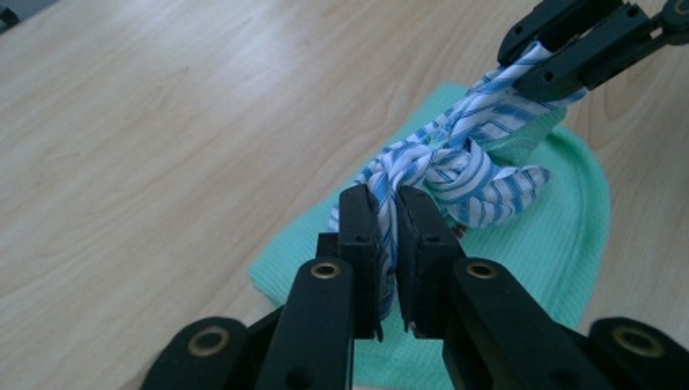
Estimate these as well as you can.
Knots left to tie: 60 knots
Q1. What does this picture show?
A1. Two black robot grippers are holding a knotted blue and white striped strip of fabric above a mint green knitted or ribbed fabric item on a light wooden surface.

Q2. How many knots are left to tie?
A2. 60 knots

Q3. How far away does point (408, 311) sit from the point where this was shot (cm)? Just the number.
A3. 8.1

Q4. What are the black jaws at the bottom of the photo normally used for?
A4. Gripping and holding things

Q5. What's the range from the camera to the striped cloth at (455, 163) (cm)? Just the number.
A5. 10.5

